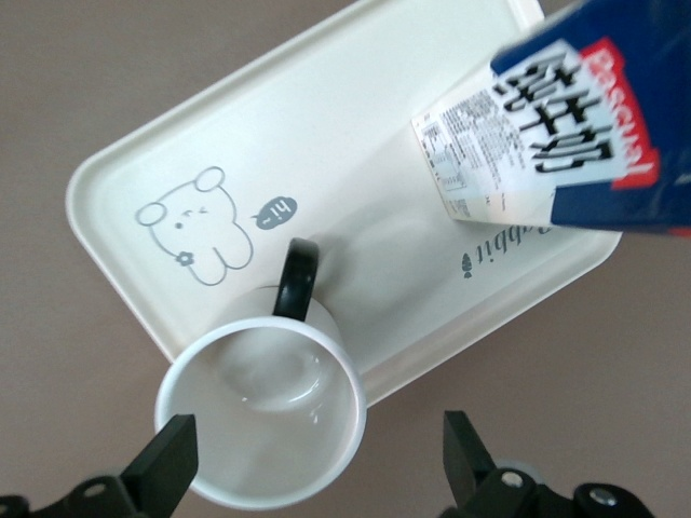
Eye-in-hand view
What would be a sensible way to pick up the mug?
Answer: Grip it by its black handle or by the rim, and keep it steady so it doesn't knock against anything.
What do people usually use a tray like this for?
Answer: Carrying or serving food and drinks
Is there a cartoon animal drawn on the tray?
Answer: Yes, a simple outlined animal with round ears is drawn on the tray.
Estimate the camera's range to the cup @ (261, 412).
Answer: around 26.6cm
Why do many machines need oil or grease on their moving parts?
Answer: Lubrication reduces friction, so the parts wear less and stay cooler.
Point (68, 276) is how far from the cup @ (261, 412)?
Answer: around 14.6cm
